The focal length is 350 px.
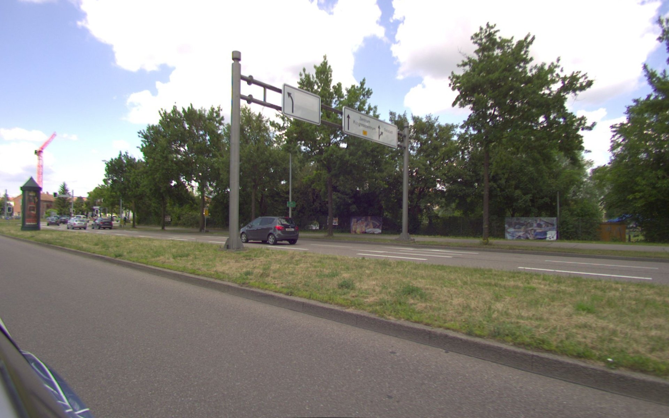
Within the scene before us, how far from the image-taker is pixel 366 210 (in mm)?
32720

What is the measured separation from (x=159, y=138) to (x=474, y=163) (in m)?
31.0

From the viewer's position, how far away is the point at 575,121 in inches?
563

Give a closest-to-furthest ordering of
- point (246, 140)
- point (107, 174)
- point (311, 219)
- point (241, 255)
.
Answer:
point (241, 255)
point (246, 140)
point (311, 219)
point (107, 174)

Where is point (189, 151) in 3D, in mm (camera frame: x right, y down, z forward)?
(-13987, -5483, 34806)

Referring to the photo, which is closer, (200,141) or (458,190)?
(458,190)

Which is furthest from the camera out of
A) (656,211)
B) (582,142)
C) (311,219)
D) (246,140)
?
(311,219)

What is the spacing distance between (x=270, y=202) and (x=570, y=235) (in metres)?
28.4

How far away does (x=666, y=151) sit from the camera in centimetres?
2048

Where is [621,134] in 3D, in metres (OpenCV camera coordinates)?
(21.62, -5.26, 25.72)

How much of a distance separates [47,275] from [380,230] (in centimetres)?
2661

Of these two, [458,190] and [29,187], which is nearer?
[458,190]

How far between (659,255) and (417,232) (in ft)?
58.5

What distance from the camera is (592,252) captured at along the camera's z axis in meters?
15.5

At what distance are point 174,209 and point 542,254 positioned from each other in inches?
2003

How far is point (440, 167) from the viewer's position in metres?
29.0

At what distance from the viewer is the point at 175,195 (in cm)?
4290

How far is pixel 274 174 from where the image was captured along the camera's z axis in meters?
33.7

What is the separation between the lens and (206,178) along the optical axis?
3608 cm

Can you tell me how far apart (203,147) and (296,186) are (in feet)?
33.2

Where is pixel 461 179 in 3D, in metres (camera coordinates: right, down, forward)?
(10.39, -2.19, 27.38)

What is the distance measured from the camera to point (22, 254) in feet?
49.0

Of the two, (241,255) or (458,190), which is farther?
(458,190)
